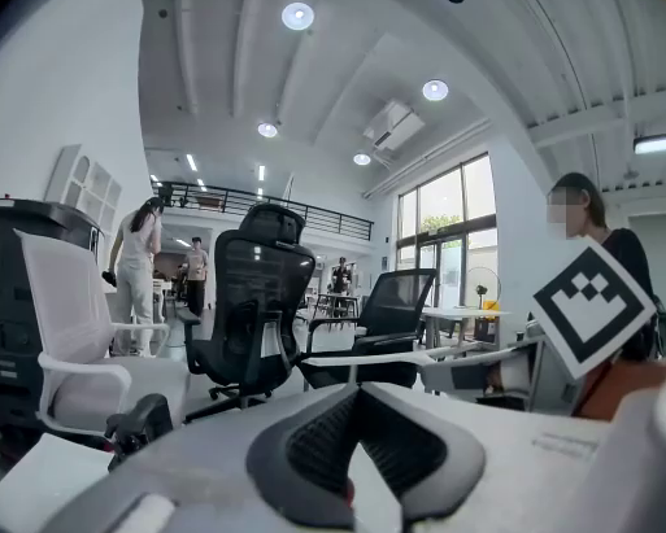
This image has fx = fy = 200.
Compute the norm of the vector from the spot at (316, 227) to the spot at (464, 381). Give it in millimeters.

about 5939 millimeters

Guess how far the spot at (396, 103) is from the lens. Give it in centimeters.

about 336.1 centimeters

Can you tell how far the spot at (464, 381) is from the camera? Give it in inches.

about 4.9 inches

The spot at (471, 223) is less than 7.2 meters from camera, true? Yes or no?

yes

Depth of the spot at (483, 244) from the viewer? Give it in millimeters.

about 3342 millimeters

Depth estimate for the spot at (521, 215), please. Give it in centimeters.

about 242.5 centimeters

